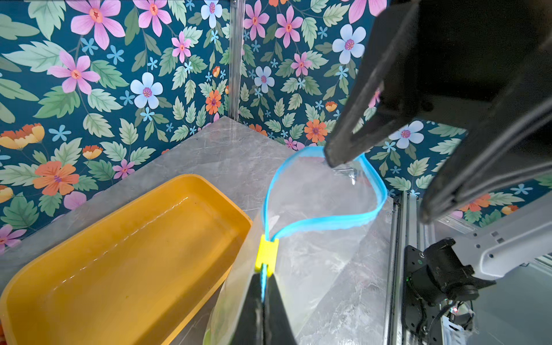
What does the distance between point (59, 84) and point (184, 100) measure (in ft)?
0.955

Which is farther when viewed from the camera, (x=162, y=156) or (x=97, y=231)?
(x=162, y=156)

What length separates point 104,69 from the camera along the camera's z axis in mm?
409

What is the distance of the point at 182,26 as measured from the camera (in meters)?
0.509

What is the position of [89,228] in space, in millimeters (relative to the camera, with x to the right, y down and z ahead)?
(-329, 95, 358)

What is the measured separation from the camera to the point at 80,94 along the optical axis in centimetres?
39.1

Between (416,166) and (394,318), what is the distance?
0.411 metres

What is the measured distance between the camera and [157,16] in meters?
0.450

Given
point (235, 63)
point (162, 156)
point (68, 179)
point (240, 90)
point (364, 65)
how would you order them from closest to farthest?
point (364, 65) → point (68, 179) → point (162, 156) → point (235, 63) → point (240, 90)

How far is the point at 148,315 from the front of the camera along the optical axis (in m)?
0.341

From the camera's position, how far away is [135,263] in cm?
39.1

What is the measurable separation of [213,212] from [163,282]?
0.168 meters

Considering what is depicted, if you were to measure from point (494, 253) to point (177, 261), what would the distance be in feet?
1.815

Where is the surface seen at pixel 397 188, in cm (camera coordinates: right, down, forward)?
(44.8, 4.9, 66.1)

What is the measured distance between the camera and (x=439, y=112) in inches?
4.69

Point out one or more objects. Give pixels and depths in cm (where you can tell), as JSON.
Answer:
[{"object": "yellow tray", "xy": [209, 185], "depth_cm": 46.7}, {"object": "clear zipper bag", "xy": [314, 268]}]

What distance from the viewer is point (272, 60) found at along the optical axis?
647mm

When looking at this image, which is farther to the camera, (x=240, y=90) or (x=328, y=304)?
(x=240, y=90)
